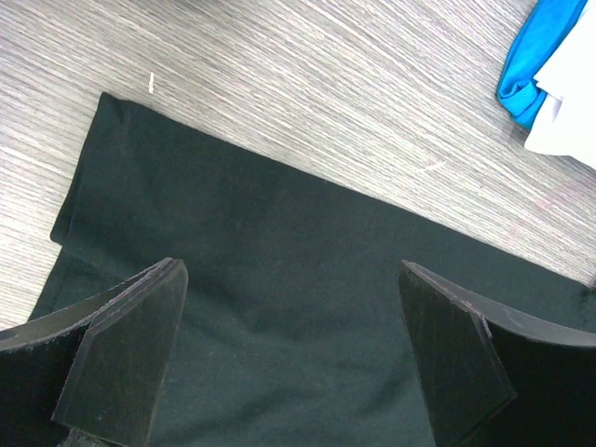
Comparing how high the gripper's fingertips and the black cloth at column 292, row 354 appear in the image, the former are higher.
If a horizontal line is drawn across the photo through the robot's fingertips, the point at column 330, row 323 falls below it.
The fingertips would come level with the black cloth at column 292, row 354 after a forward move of 0.008 metres.
